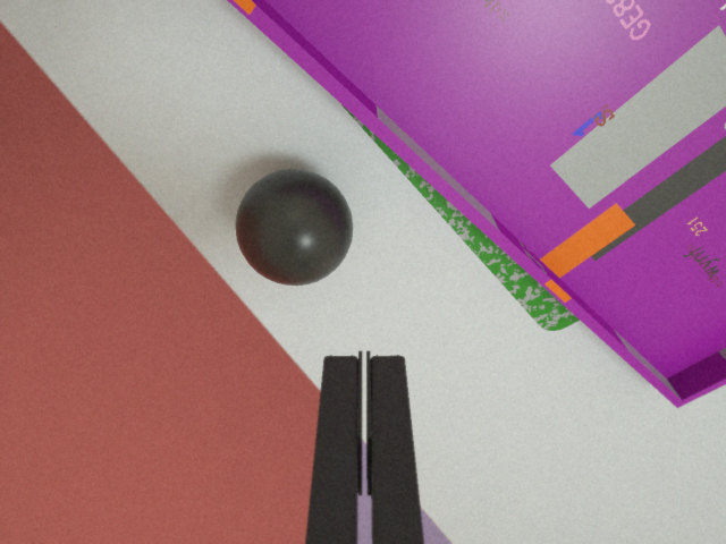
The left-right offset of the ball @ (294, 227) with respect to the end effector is 2.3cm left.
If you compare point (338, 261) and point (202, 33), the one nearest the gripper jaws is point (338, 261).
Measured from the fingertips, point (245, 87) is 11.2cm away.
